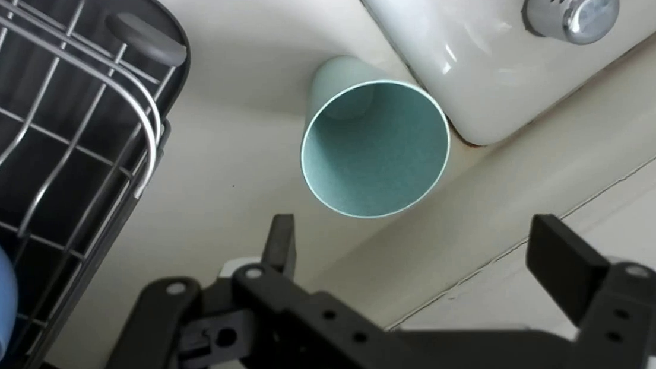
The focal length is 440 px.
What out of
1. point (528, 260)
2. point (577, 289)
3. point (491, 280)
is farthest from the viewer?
point (491, 280)

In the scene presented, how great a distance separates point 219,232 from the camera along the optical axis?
41.5 cm

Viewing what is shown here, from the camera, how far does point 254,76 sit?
0.343m

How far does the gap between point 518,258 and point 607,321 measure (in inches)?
10.57

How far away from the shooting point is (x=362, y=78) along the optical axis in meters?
0.242

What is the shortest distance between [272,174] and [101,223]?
0.461ft

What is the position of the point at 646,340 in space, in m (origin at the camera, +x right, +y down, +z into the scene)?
(0.061, 0.030, 0.084)

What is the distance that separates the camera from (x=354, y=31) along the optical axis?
1.100 ft

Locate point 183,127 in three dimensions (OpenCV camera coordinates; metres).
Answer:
(-0.119, -0.047, 0.357)

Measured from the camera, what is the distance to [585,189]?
1.100ft

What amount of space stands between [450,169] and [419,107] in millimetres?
149

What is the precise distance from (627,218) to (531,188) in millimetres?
70

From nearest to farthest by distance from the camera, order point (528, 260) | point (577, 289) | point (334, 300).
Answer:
point (334, 300) < point (577, 289) < point (528, 260)

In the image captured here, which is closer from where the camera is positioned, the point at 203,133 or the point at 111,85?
the point at 111,85

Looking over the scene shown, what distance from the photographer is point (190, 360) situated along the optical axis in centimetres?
10.9

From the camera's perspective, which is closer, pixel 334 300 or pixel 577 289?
pixel 334 300

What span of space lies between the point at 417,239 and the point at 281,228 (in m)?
0.280

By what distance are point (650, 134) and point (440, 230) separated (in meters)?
0.175

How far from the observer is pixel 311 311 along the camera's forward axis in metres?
0.092

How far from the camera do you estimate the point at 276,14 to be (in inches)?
12.68

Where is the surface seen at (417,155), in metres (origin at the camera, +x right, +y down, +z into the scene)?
(0.058, -0.019, 0.280)

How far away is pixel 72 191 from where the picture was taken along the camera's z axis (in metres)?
0.327

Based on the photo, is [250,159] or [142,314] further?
[250,159]
